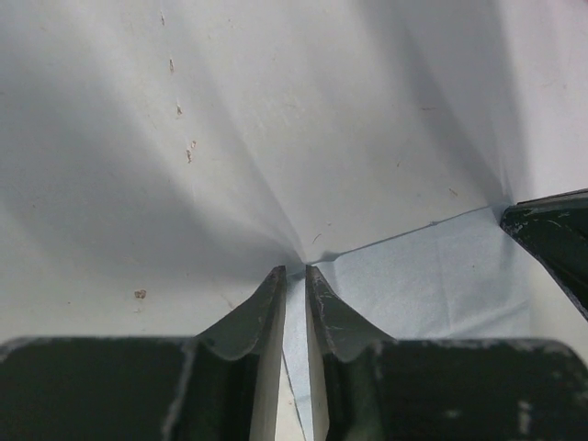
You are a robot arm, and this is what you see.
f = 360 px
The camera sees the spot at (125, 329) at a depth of 5 in.
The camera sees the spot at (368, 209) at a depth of 6 in.
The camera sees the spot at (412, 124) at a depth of 6 in.
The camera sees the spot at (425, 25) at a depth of 6 in.
